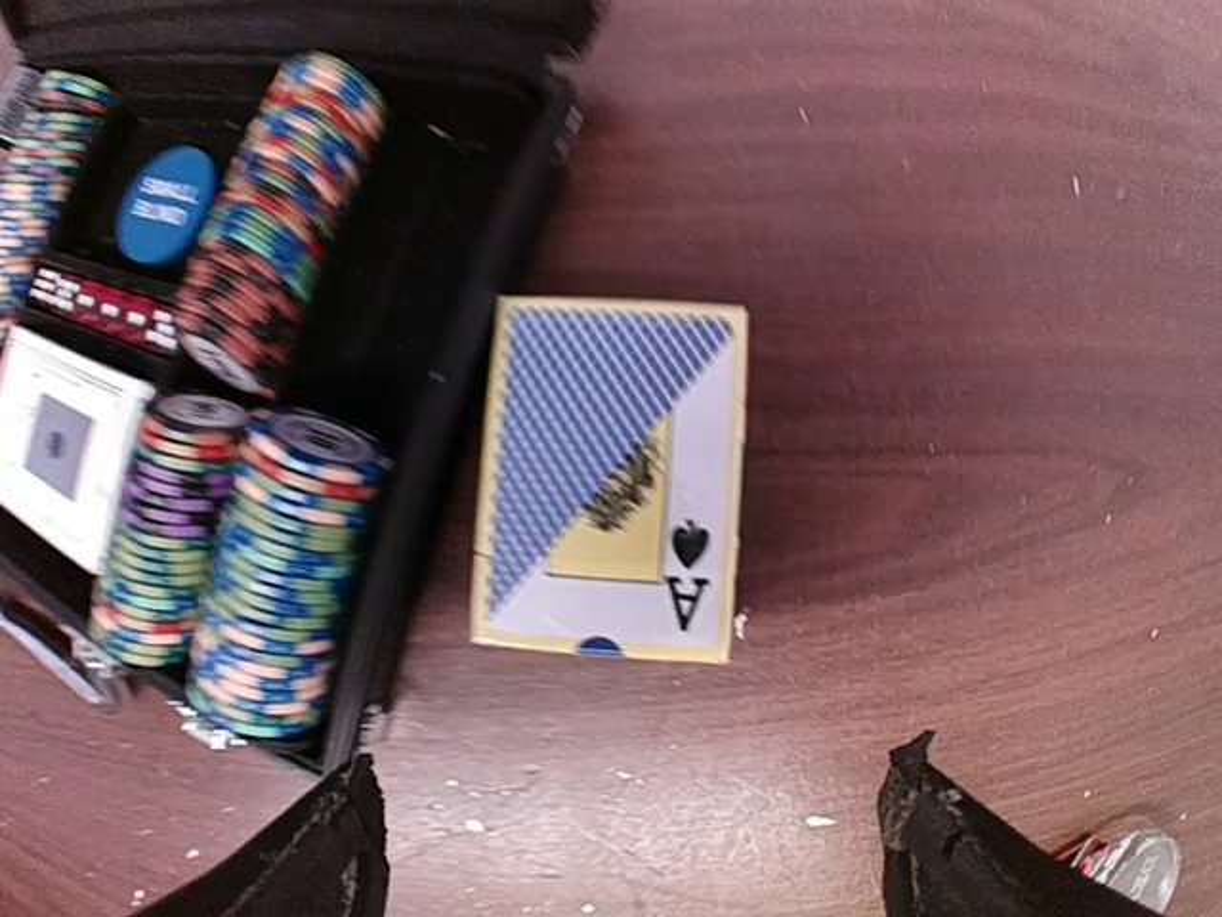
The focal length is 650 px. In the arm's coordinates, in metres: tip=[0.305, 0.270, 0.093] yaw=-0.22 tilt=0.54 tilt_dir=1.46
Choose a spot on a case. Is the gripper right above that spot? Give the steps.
Case: at (443, 220)
Spot straight below the gripper: (650, 685)
Gap right in the picture ≈ -0.057 m
Gap up in the picture ≈ 0.137 m
Picture right, in the arm's axes = (cos(yaw), sin(yaw)) = (cos(-0.22), sin(-0.22)) = (0.976, -0.218)
Picture up, in the arm's axes = (-sin(yaw), cos(yaw)) = (0.218, 0.976)
Move = gap right × picture right + gap up × picture up = -0.057 × (0.976, -0.218) + 0.137 × (0.218, 0.976) = (-0.026, 0.146) m
New position = tip + move = (0.305, 0.270) + (-0.026, 0.146) = (0.279, 0.416) m
Distance to move = √((-0.026)² + 0.146²) = 0.148 m
Lined up (within 0.02 m)? 0.148 ≥ 0.02, so no
